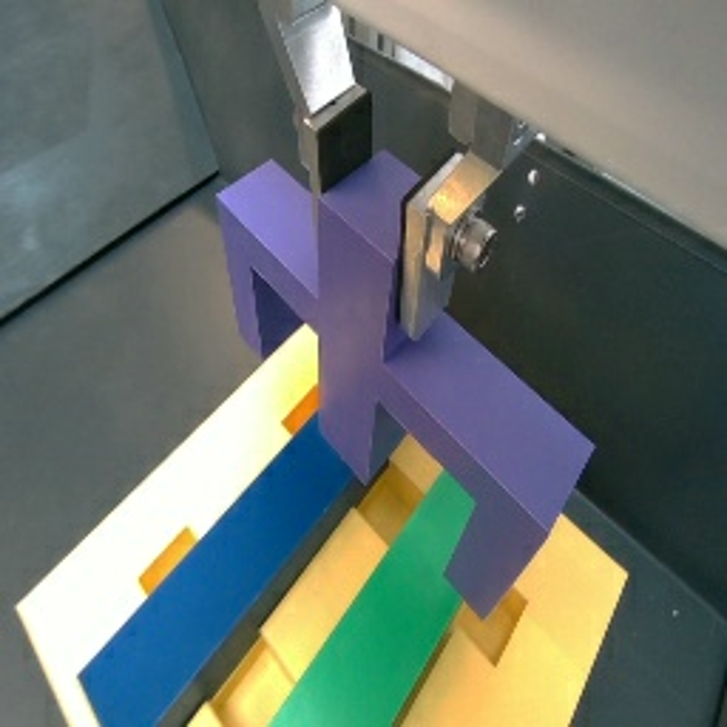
Quick one: pixel x=617, y=109 or pixel x=671, y=700, which is farther out from the camera? Answer: Pixel x=671, y=700.
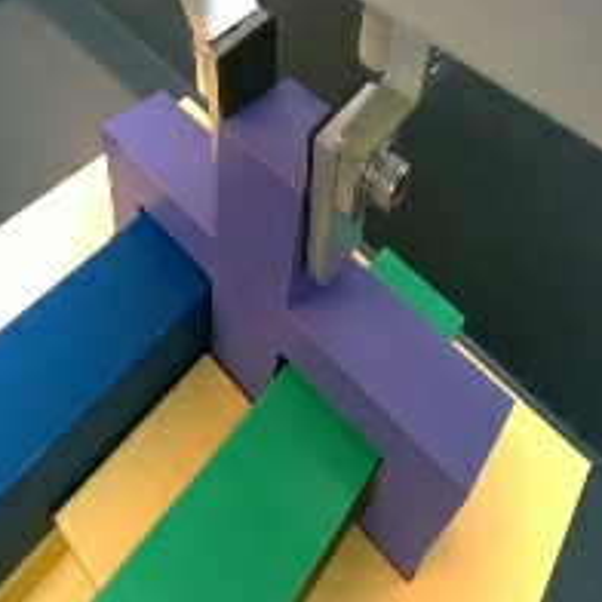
Quick one: pixel x=311, y=474 or pixel x=10, y=256, which is farther out from the camera? Answer: Pixel x=10, y=256.
